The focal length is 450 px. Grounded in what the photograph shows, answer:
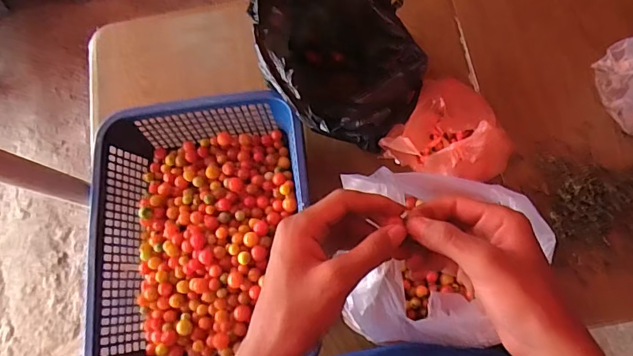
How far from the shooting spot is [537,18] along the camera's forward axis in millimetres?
710

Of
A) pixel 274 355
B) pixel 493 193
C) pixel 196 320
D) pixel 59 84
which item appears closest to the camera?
pixel 274 355

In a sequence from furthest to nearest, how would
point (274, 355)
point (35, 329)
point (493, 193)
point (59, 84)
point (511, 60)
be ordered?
point (59, 84) → point (35, 329) → point (511, 60) → point (493, 193) → point (274, 355)

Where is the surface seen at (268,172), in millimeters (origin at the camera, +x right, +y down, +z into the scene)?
(-68, -8, 659)

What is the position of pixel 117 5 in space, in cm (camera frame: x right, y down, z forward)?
(-76.5, -66.8, 177.4)

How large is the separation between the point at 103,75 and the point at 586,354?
30.28 inches

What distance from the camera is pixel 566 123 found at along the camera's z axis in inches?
25.55

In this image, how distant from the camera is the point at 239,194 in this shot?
0.643 metres

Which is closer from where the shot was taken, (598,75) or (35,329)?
(598,75)

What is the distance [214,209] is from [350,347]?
0.867 feet

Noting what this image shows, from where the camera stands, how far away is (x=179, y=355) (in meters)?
0.622

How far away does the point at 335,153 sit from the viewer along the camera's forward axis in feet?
2.284

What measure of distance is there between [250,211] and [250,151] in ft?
0.317

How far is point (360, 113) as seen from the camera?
554 mm

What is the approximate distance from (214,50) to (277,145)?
24.1 cm

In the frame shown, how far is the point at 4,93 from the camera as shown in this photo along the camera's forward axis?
1675 mm

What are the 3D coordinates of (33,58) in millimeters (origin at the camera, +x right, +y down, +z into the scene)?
(-1043, -445, 1735)

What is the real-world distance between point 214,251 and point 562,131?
528 mm

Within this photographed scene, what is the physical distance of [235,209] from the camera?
636 millimetres

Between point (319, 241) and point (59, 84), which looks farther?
point (59, 84)

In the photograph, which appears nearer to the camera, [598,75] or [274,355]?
[274,355]

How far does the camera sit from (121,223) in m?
0.637

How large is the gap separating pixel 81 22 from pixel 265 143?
1.437 meters
